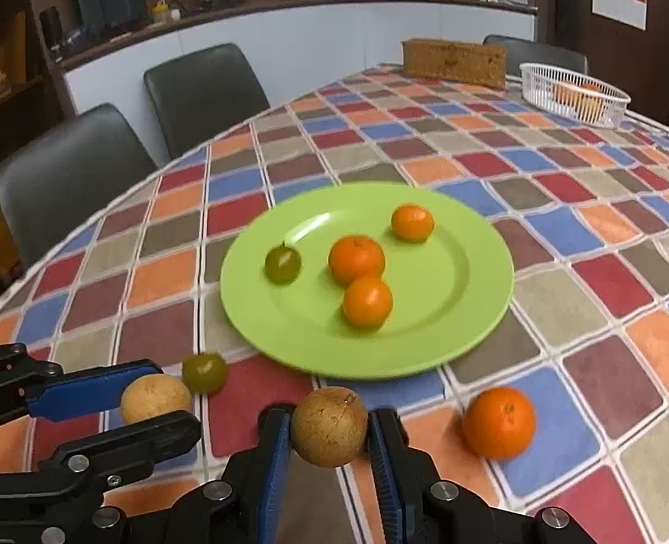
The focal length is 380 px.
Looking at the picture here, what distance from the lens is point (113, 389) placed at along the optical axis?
0.13 meters

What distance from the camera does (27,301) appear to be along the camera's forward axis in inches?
12.88

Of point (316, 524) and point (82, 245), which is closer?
point (316, 524)

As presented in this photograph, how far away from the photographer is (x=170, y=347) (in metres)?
0.26

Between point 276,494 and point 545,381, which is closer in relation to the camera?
point 276,494

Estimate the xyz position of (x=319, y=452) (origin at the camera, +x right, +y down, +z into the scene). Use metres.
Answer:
(-0.005, 0.054, 0.104)

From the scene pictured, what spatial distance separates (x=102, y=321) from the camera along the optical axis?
28.5 cm

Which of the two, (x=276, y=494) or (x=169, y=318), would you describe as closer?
(x=276, y=494)

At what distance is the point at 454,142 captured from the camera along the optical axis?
0.49 meters

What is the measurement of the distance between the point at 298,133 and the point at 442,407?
19.01 inches

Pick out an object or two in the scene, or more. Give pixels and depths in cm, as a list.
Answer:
- orange [500, 421]: 15.9 cm
- counter [298, 19]: 132.8 cm

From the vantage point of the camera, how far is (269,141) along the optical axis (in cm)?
55.4

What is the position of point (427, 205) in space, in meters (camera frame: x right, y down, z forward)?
(0.084, -0.061, 0.334)

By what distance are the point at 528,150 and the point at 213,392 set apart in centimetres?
50.6

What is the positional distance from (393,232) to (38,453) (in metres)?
0.34

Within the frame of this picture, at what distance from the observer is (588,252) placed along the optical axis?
296mm

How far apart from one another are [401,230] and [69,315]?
0.32 metres

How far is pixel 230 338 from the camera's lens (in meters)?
0.26
